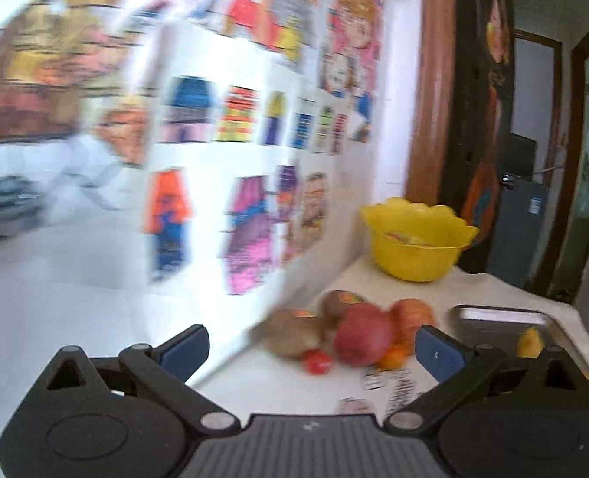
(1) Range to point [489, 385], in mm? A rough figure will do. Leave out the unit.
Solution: 69
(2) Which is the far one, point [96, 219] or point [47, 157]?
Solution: point [96, 219]
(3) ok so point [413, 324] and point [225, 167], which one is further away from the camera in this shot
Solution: point [413, 324]
